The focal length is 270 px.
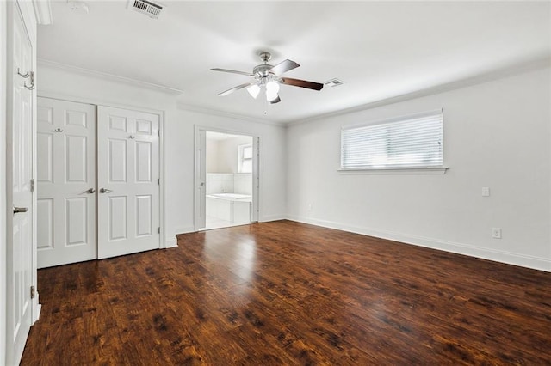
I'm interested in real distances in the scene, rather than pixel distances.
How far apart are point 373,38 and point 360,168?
2920mm

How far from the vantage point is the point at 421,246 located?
170 inches

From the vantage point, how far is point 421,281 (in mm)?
2875

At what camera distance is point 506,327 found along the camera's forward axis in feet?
6.53

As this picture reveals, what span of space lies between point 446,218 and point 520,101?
5.90 ft

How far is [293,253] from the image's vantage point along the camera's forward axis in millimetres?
3932

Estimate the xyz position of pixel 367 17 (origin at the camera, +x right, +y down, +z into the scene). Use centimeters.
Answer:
(79, -142, 227)

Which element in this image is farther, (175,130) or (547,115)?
(175,130)

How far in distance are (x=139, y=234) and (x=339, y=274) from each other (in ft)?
9.54

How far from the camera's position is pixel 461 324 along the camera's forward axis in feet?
6.67

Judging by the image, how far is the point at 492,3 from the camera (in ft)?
6.87

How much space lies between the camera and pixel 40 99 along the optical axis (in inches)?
126

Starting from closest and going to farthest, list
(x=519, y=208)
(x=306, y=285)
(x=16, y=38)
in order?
(x=16, y=38)
(x=306, y=285)
(x=519, y=208)

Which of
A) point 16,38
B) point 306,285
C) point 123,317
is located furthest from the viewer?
point 306,285

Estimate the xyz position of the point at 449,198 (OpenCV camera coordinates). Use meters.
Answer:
(2.65, 0.23, 4.04)

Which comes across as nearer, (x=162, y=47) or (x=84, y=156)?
(x=162, y=47)

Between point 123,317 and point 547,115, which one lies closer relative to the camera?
point 123,317

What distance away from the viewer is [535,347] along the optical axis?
5.79ft

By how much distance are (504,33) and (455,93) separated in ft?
4.90

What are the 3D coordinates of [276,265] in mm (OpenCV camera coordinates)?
(16, 1055, 3365)

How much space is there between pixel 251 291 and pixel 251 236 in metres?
2.37

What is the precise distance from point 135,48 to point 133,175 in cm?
177

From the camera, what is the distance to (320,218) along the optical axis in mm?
6051
